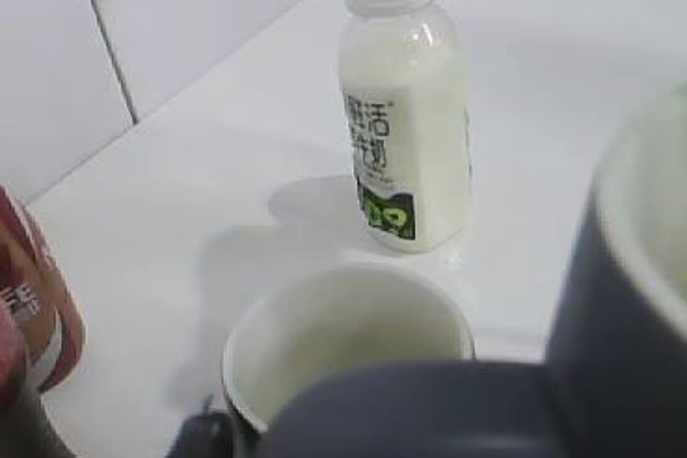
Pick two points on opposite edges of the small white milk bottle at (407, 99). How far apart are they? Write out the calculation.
Physical size ≈ 5.4 cm
Endpoints: (345, 107), (465, 93)
Size in pixels = sqrt((465 - 345)^2 + (107 - 93)^2) = 121 px
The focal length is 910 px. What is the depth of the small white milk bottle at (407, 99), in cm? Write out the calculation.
Depth = focal length * physical size / size in pixels = 910 * 5.4 / 121 = 40.6 cm
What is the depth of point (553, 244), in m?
0.430
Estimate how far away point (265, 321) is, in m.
0.324
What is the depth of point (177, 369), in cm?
41.6
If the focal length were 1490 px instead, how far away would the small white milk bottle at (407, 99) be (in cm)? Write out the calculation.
Depth = focal length * physical size / size in pixels = 1490 * 5.4 / 121 = 66.5 cm
